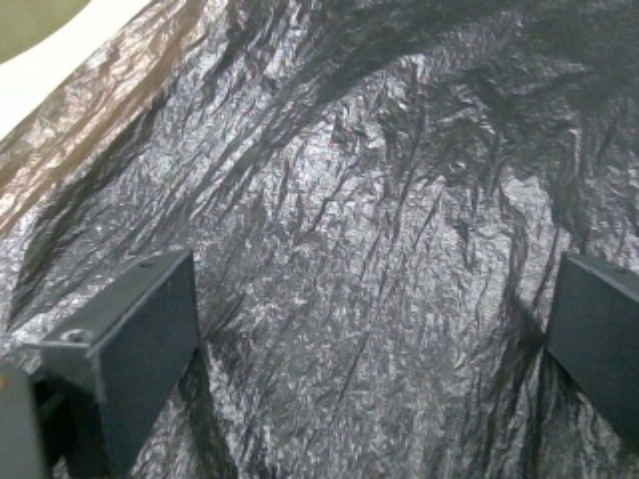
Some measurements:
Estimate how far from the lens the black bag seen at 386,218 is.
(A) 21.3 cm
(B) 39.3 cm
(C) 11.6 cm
C
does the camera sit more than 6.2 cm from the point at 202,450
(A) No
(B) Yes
B
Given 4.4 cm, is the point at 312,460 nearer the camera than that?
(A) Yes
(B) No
B
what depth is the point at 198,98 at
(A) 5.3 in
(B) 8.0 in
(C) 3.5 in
A
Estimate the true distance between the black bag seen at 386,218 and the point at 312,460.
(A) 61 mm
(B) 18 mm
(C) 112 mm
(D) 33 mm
A
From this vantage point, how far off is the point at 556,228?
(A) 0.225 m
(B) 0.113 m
B
